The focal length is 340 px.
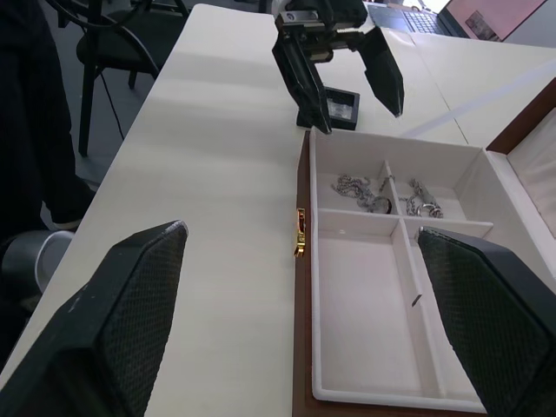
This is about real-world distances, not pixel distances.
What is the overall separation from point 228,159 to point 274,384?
21.4 cm

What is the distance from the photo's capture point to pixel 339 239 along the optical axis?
0.937ft

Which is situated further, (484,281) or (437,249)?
(437,249)

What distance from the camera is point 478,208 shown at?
0.305 meters

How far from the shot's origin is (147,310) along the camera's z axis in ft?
0.235

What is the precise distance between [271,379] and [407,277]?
0.124 metres

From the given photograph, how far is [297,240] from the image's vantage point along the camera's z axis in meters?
0.231

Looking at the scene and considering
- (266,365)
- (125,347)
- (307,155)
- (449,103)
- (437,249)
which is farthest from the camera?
(449,103)

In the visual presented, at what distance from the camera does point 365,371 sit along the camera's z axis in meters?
0.219

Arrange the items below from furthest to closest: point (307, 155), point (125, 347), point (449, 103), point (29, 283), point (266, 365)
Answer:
point (449, 103)
point (29, 283)
point (307, 155)
point (266, 365)
point (125, 347)

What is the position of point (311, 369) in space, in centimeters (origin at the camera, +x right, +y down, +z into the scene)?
(1.8, 8.3, 17.4)

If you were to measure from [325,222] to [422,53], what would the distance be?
45.2 centimetres

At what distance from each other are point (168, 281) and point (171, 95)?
1.234 ft

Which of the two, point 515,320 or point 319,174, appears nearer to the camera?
point 515,320

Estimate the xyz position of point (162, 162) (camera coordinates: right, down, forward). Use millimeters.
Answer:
(-112, -45, 335)

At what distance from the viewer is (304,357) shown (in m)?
0.190

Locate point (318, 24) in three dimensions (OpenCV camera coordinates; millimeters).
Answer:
(31, -138, 254)

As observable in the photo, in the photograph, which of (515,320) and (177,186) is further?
(177,186)

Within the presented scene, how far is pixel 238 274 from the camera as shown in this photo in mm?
262

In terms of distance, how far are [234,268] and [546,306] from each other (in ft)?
0.728

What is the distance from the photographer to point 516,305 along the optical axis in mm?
63

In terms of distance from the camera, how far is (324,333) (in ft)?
0.776

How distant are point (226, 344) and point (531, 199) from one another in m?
0.262
